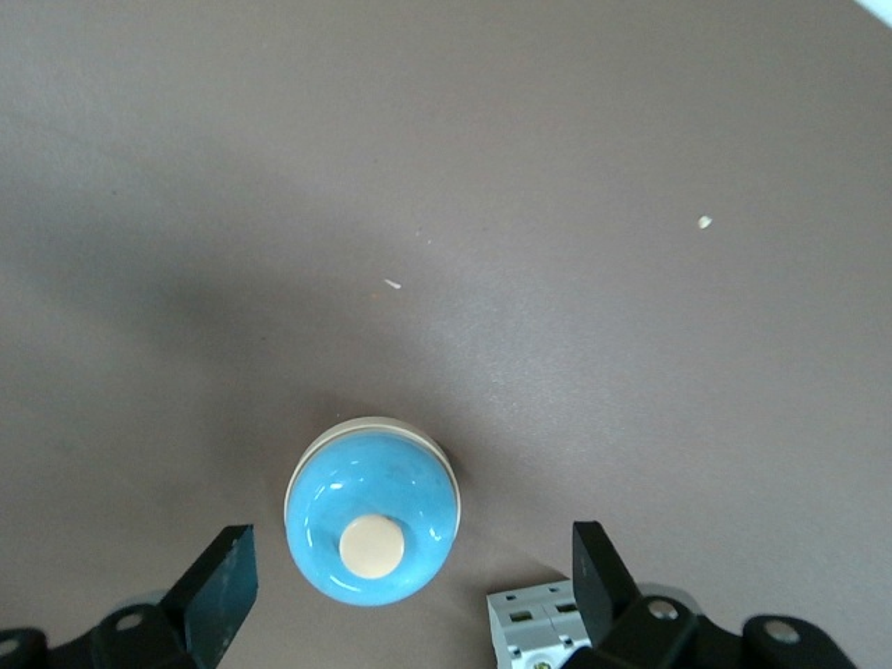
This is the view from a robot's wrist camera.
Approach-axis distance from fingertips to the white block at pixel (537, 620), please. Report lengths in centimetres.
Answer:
1.8 centimetres
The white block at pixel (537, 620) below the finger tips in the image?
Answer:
Yes
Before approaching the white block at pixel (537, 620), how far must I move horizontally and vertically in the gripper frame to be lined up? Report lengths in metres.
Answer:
Right: 0.042 metres, down: 0.042 metres
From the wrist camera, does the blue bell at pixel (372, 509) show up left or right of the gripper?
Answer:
Left
